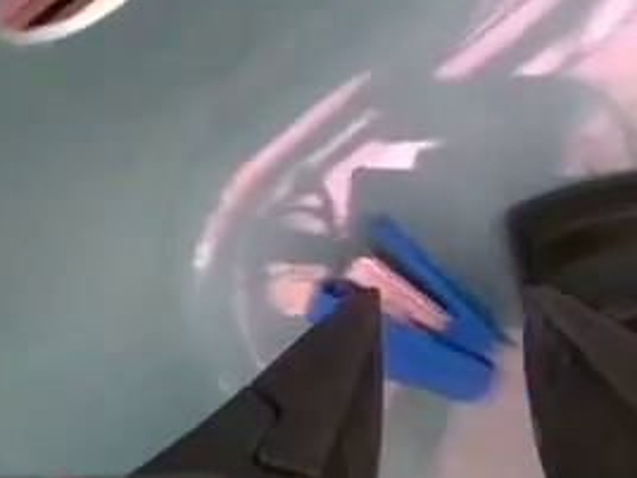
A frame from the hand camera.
1. Estimate the camera's range to the surface at [488, 281]. Answer in cm.
The camera is separated from the surface at [488, 281] by 16.1 cm.
2. Estimate the camera's range to the surface at [440, 412]. Answer in cm.
The camera is separated from the surface at [440, 412] by 16.8 cm.
3. Estimate the camera's range to the surface at [326, 196]. Answer in cm.
The camera is separated from the surface at [326, 196] by 16.3 cm.
